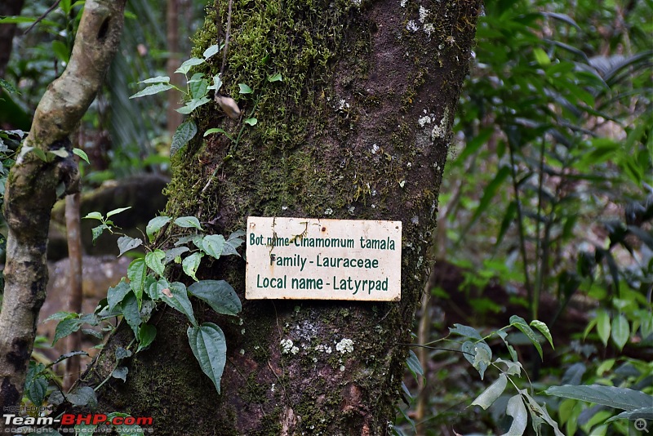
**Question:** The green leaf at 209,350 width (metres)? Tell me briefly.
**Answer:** Probably around 0.07 m.

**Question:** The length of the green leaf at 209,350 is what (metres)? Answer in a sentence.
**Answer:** It's 0.13 m long.

